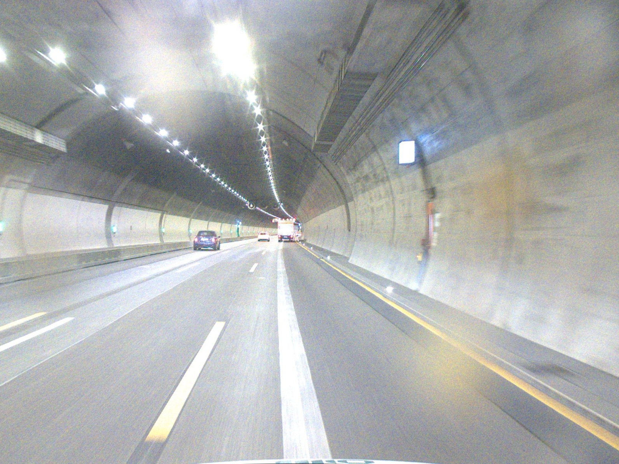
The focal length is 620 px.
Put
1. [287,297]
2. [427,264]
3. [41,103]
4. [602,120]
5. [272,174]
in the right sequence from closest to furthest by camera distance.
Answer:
[602,120], [287,297], [427,264], [41,103], [272,174]

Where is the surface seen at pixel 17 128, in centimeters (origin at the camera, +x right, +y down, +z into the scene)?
(-1119, -378, 2364)

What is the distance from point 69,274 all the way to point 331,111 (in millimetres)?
9978

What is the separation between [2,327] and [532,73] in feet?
27.6

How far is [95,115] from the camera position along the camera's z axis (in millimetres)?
28942

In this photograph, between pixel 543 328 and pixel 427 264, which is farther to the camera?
pixel 427 264

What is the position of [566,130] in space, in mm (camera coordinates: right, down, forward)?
(3341, -1254, 8214)

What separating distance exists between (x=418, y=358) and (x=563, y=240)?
259 cm

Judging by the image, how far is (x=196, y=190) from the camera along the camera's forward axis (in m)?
74.4

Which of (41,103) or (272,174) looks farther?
(272,174)

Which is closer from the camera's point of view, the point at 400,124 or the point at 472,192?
the point at 472,192

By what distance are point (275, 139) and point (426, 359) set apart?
34.5m

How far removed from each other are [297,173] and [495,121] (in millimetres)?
43284

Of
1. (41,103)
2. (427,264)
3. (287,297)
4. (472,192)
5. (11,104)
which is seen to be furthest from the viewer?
(41,103)

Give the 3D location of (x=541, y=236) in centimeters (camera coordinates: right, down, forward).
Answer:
(336, 6, 915)

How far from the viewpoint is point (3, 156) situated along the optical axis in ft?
81.6

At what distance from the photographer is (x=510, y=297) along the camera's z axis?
9.77 metres

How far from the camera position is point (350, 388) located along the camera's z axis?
20.5 ft

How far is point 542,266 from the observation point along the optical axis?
8981 mm

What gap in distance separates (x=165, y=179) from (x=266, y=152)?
1067 cm

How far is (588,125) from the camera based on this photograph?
25.2 ft

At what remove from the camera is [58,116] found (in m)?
26.3

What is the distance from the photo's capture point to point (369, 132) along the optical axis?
19619mm
